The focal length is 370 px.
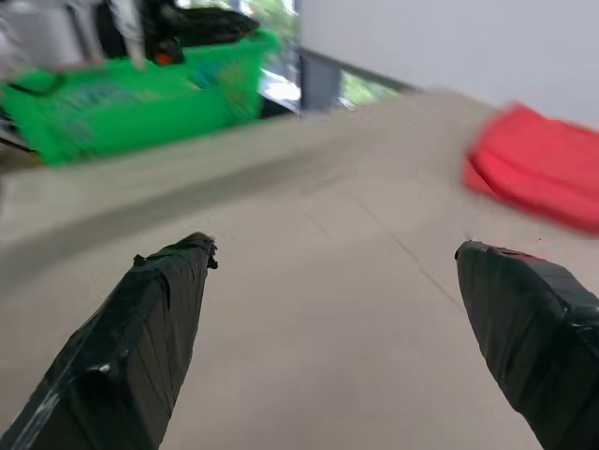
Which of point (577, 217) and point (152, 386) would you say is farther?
point (577, 217)

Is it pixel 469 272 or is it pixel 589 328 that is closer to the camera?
pixel 589 328

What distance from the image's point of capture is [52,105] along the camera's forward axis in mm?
443

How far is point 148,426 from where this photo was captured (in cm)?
6.4

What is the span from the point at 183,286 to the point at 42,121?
1.599ft

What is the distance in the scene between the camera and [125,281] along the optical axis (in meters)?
0.07

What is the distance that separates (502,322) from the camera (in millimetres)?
77

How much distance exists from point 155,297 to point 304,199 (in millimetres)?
371

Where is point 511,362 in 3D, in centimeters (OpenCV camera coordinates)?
(4.4, 2.8, 7.4)

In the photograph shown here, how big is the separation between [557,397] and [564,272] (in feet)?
0.08

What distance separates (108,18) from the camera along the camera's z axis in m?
0.30

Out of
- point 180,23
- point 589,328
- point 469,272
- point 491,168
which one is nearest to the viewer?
point 589,328

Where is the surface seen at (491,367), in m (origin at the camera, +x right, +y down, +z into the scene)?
(0.044, 0.032, 0.082)

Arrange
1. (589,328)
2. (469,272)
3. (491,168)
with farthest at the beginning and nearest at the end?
(491,168) → (469,272) → (589,328)

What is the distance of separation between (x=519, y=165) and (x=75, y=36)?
0.49m

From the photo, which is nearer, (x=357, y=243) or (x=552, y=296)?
(x=552, y=296)

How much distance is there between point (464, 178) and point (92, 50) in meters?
0.42

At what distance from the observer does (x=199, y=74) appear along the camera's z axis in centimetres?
52.8

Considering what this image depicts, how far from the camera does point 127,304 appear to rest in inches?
2.48

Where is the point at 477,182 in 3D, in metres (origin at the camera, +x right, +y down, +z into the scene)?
(0.221, -0.051, 0.442)

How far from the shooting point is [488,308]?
0.08 meters

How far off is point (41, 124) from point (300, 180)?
32.9 cm

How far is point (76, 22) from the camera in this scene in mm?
292
